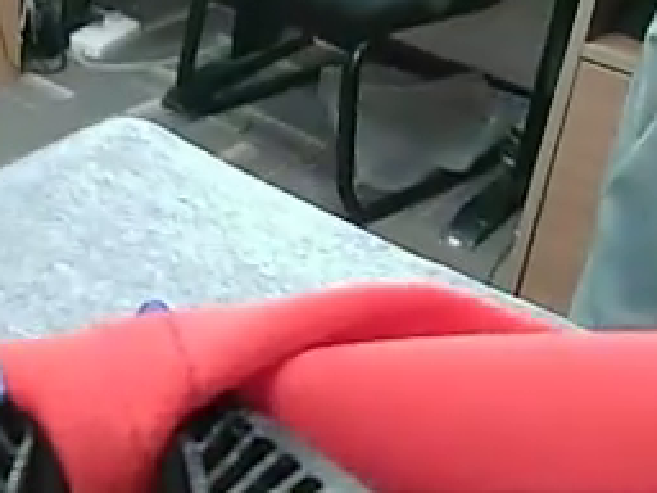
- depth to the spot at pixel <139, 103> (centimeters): 233
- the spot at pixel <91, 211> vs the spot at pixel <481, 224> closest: spot at pixel <91, 211>
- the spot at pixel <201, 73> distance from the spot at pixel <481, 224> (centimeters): 62
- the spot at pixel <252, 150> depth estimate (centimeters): 212
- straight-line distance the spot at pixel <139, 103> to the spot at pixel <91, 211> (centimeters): 170
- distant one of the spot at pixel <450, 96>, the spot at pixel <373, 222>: spot at pixel <450, 96>
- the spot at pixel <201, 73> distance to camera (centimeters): 222
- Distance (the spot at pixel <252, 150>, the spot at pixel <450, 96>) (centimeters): 42
